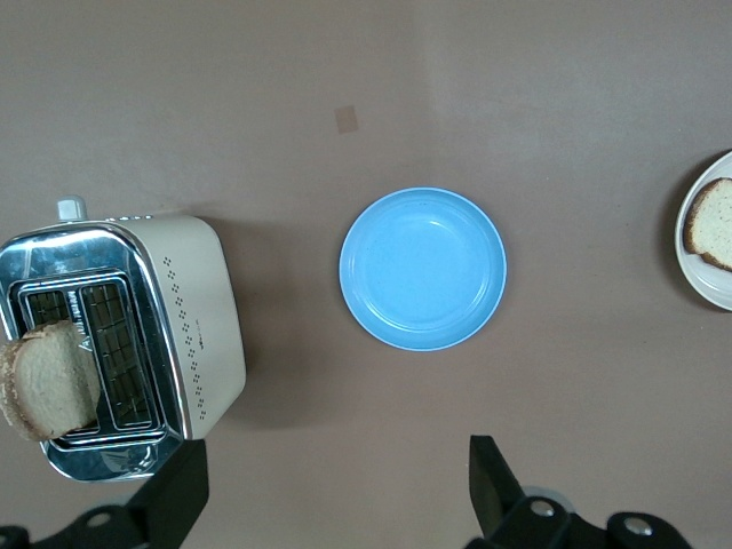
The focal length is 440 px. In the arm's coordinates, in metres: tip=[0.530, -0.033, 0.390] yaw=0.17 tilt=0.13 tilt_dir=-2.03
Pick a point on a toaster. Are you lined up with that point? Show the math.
Toaster: pixel (141, 283)
Spot straight below the gripper: (385, 269)
Error right in the image ≈ -0.208 m
Error up in the image ≈ 0.018 m (measured in the arm's xy plane; from this camera angle, the point appears below the landing spot)
Image right, in the arm's axes = (cos(yaw), sin(yaw)) = (cos(0.17), sin(0.17)) = (0.986, 0.169)
Image up, in the arm's axes = (-sin(yaw), cos(yaw)) = (-0.169, 0.986)
Move = error right × image right + error up × image up = -0.208 × (0.986, 0.169) + 0.018 × (-0.169, 0.986) = (-0.208, -0.017) m
New position = tip + move = (0.530, -0.033) + (-0.208, -0.017) = (0.322, -0.050) m
Length of the move = √((-0.208)² + (-0.017)²) = 0.209 m
Lined up (within 0.02 m)? 0.209 ≥ 0.02, so no
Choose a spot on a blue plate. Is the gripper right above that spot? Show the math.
Blue plate: pixel (423, 256)
Spot straight below the gripper: (385, 269)
Error right in the image ≈ 0.047 m
Error up in the image ≈ 0.014 m
Image right, in the arm's axes = (cos(yaw), sin(yaw)) = (cos(0.17), sin(0.17)) = (0.986, 0.169)
Image up, in the arm's axes = (-sin(yaw), cos(yaw)) = (-0.169, 0.986)
Move = error right × image right + error up × image up = 0.047 × (0.986, 0.169) + 0.014 × (-0.169, 0.986) = (0.044, 0.022) m
New position = tip + move = (0.530, -0.033) + (0.044, 0.022) = (0.574, -0.011) m
Length of the move = √(0.044² + 0.022²) = 0.049 m
Lined up (within 0.02 m)? 0.049 ≥ 0.02, so no
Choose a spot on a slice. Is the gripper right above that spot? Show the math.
Slice: pixel (49, 380)
Spot straight below the gripper: (385, 269)
Error right in the image ≈ -0.290 m
Error up in the image ≈ -0.065 m
Image right, in the arm's axes = (cos(yaw), sin(yaw)) = (cos(0.17), sin(0.17)) = (0.986, 0.169)
Image up, in the arm's axes = (-sin(yaw), cos(yaw)) = (-0.169, 0.986)
Move = error right × image right + error up × image up = -0.290 × (0.986, 0.169) + (-0.065) × (-0.169, 0.986) = (-0.275, -0.113) m
New position = tip + move = (0.530, -0.033) + (-0.275, -0.113) = (0.255, -0.146) m
Length of the move = √((-0.275)² + (-0.113)²) = 0.297 m
Lined up (within 0.02 m)? 0.297 ≥ 0.02, so no
